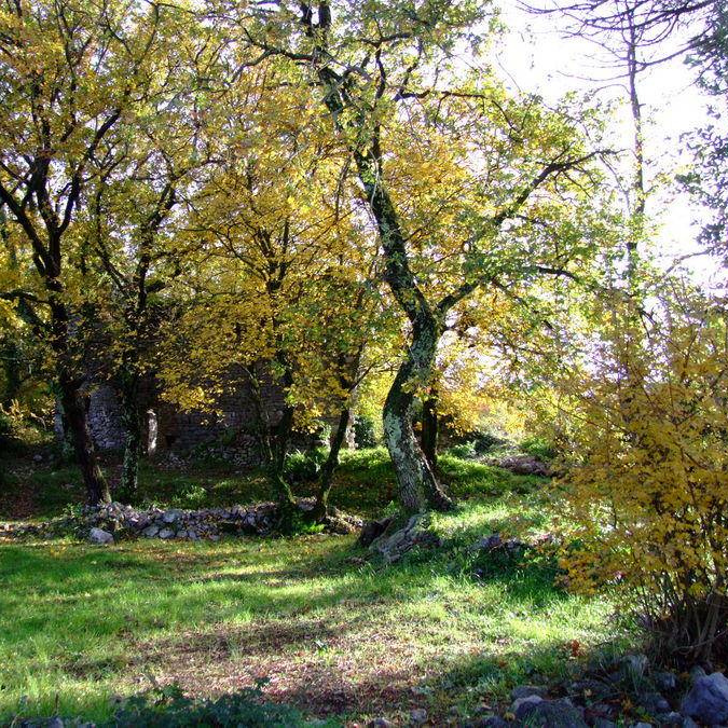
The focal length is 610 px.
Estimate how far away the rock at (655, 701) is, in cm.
318.8
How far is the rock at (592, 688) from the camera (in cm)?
340.6
